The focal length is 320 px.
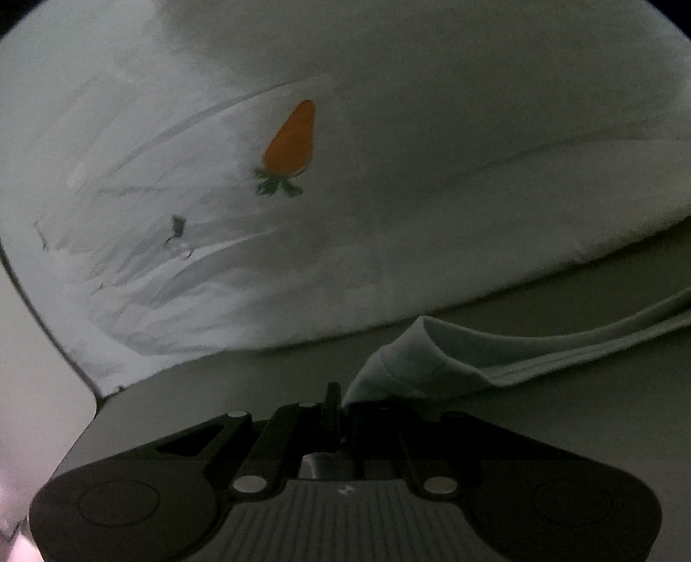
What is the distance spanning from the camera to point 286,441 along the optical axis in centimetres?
7.7

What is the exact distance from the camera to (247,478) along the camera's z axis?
0.061 metres

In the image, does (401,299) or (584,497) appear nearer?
(584,497)

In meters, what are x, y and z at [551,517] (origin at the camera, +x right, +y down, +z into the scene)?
(0.039, 0.039, 0.043)

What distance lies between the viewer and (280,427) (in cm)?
8.5

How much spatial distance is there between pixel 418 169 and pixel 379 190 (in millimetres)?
24

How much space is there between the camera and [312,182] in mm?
174

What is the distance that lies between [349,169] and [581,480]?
0.553 ft

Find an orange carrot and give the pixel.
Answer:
[292, 141]

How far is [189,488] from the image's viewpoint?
0.055 meters

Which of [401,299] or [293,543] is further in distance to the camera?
[401,299]

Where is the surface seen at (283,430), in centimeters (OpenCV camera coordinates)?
(-1.7, 3.3, 8.4)

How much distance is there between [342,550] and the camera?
43mm

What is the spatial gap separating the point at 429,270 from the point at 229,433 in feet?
0.467

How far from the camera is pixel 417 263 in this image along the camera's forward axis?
0.183m

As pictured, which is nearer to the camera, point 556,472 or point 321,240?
point 556,472

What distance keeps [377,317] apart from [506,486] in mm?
157

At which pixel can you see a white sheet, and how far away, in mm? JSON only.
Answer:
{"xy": [389, 216], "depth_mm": 172}

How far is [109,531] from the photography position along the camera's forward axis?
0.122 ft
